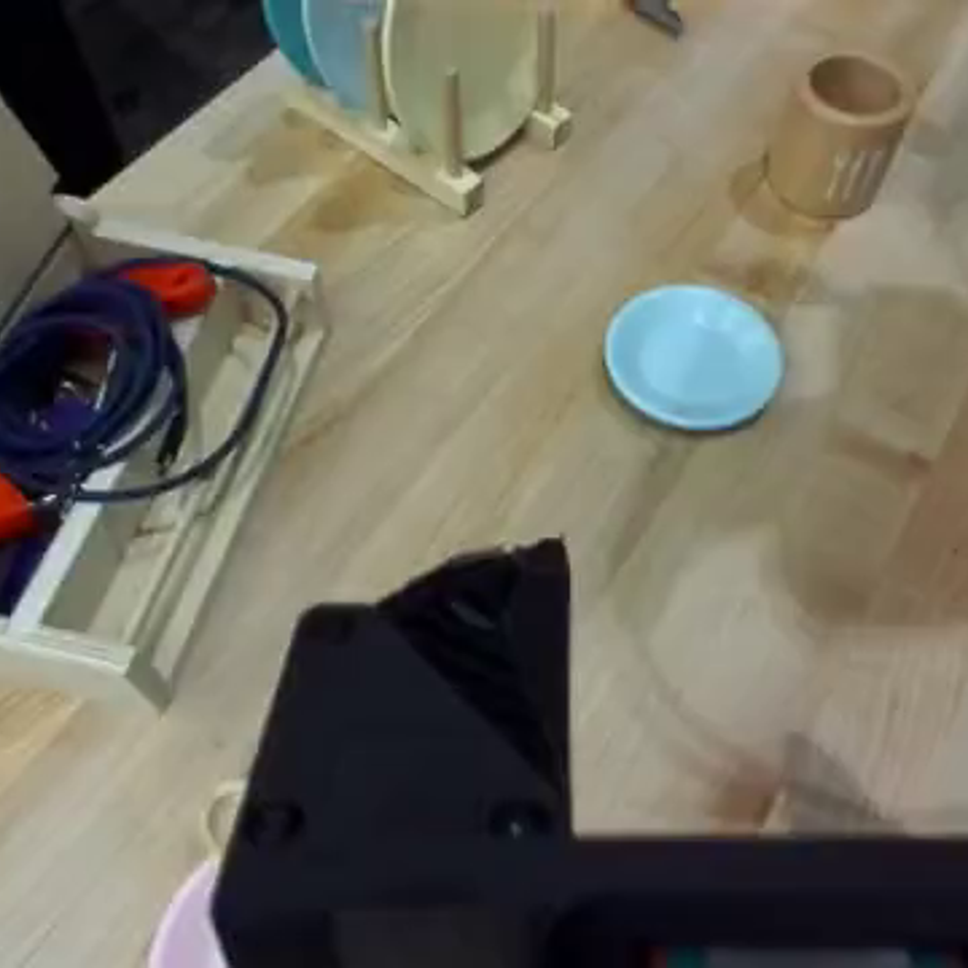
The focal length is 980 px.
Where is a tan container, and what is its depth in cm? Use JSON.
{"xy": [834, 143], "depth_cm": 46.1}
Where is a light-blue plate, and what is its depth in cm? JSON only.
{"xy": [692, 340], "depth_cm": 44.8}
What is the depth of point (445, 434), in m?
0.42
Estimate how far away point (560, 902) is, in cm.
9.6
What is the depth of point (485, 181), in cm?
49.6
